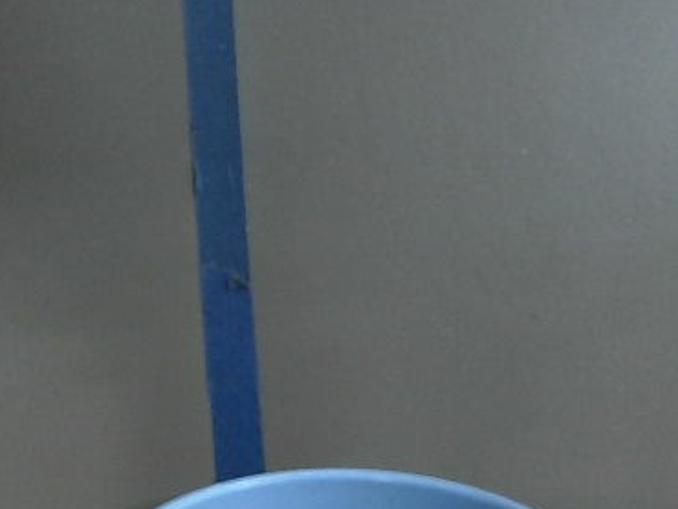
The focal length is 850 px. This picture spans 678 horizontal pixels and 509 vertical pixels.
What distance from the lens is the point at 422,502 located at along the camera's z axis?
0.509ft

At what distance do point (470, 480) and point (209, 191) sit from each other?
0.079 metres

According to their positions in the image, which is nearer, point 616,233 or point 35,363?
point 35,363

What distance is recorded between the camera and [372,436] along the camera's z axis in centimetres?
17.2

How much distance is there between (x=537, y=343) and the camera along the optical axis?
0.181 metres

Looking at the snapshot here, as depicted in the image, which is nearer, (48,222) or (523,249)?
(48,222)

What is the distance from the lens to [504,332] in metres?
0.179

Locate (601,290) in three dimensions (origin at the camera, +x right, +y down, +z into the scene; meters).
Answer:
(0.055, 0.008, 0.185)

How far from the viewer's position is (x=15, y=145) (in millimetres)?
159

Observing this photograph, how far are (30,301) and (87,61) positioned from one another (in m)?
0.048

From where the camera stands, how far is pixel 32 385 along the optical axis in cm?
15.7

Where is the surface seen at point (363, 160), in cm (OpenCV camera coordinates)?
(0.5, -1.9, 17.5)

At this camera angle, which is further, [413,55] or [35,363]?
[413,55]

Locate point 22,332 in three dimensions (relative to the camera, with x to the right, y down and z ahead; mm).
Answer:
(-60, 15, 158)

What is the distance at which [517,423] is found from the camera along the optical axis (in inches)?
7.03

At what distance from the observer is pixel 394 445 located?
0.566ft

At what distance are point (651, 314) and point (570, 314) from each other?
0.060 ft

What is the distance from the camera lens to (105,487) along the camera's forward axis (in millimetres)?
159

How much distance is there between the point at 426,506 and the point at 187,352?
0.054 meters

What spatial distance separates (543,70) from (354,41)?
41 mm

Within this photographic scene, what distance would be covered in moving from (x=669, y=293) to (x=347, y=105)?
8.0 cm
